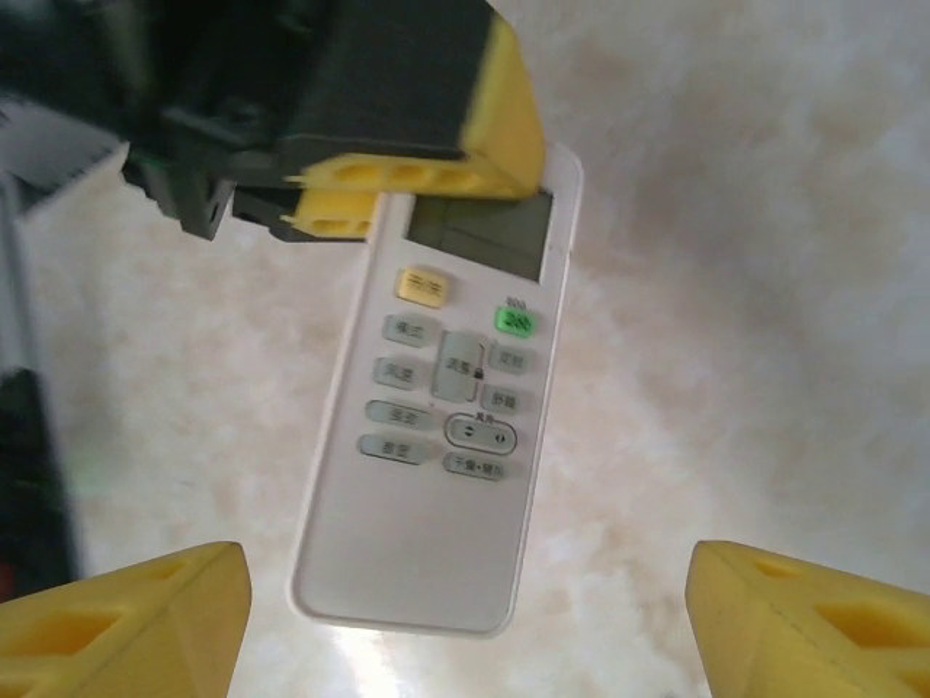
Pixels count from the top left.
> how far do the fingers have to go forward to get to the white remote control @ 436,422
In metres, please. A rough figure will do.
0.05 metres or so.
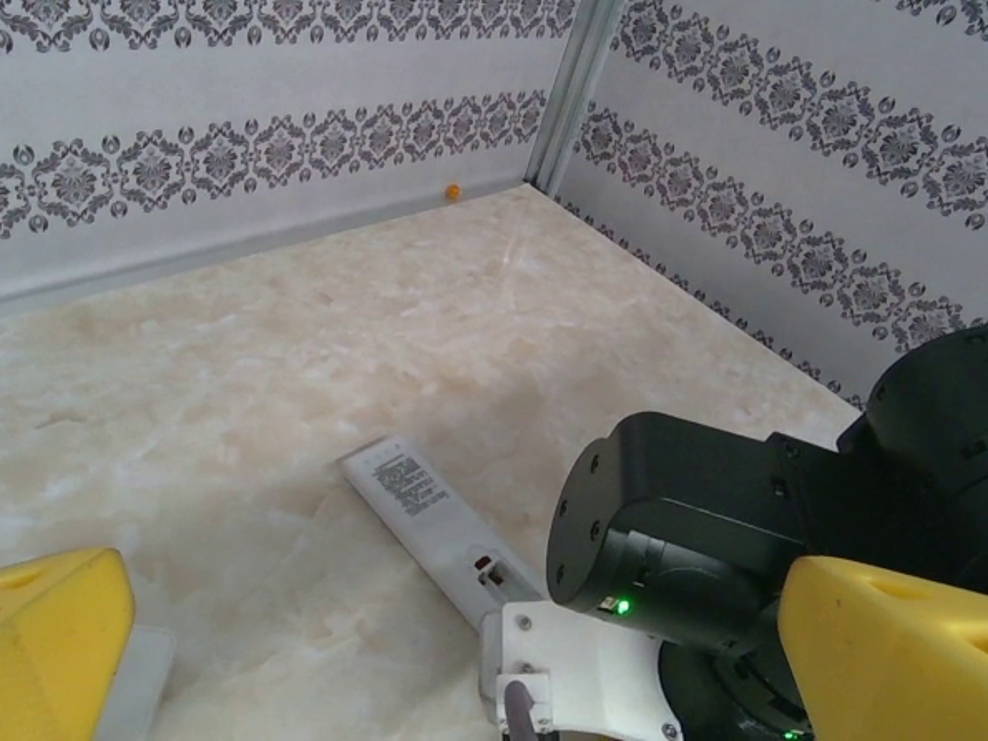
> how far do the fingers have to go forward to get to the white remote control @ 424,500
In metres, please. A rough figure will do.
0.26 metres or so.
